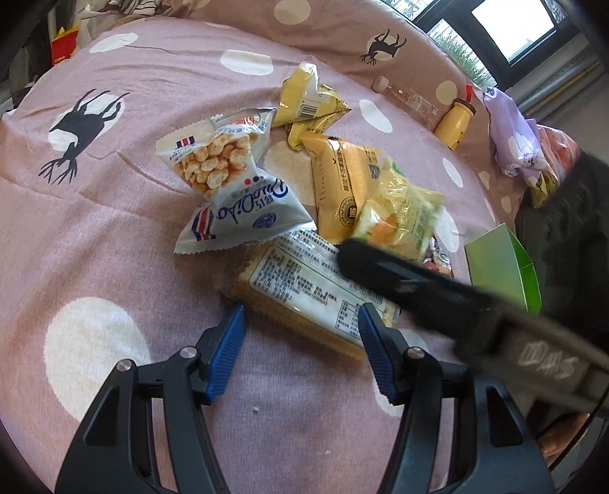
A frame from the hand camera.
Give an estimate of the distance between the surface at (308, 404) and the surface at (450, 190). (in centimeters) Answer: Close to 36 centimeters.
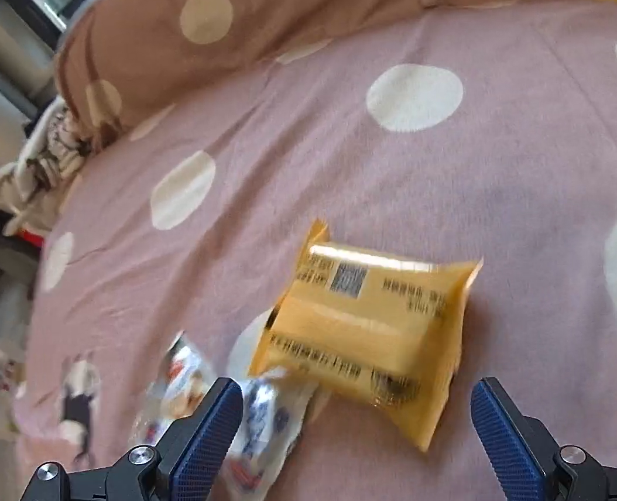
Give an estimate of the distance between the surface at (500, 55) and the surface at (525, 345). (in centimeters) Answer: Close to 21 centimeters.
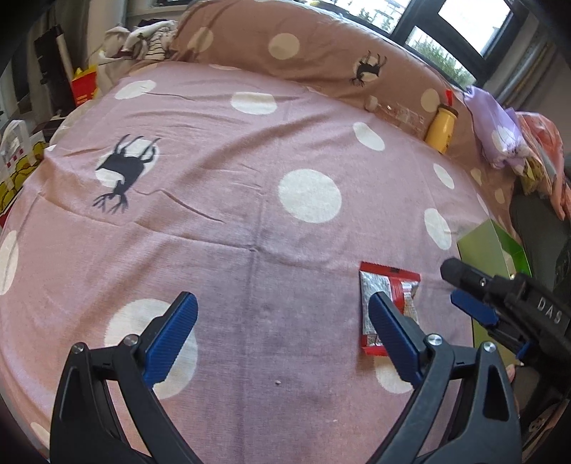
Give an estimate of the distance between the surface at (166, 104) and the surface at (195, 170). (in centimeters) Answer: Close to 14 centimeters.
